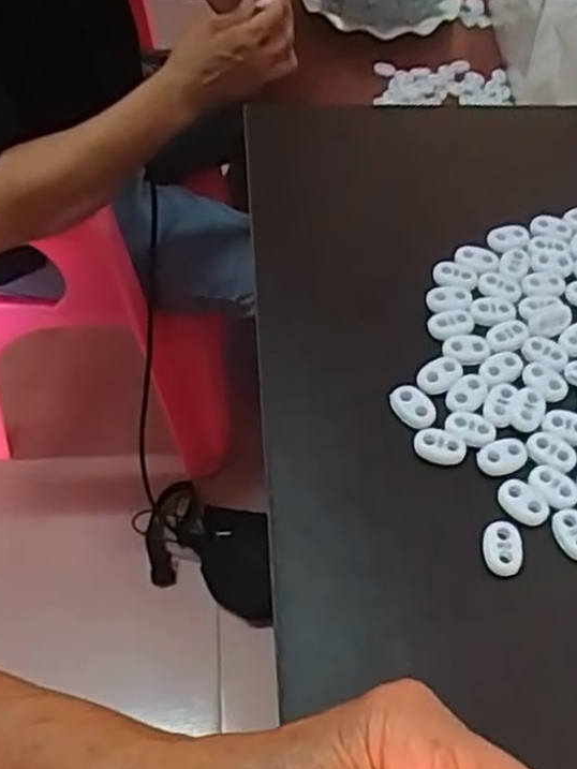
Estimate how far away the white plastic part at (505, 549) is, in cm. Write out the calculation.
Opposite edges: (502, 520), (502, 578)
Real size ~ 2.3 cm
Size in pixels = 578 - 520 = 58 px
Focal length ~ 780 px
Depth = focal length * real size / size in pixels = 780 * 2.3 / 58 = 30.9 cm
